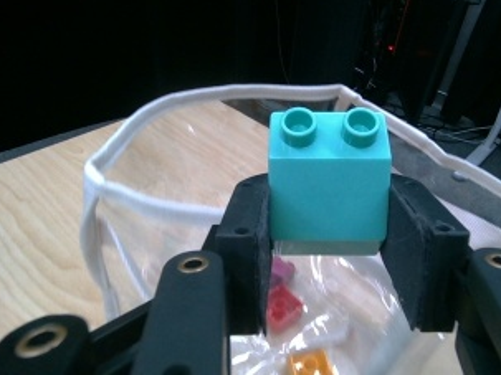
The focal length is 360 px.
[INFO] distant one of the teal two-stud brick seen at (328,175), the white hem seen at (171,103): the white hem
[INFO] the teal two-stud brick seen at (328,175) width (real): 3.2 centimetres
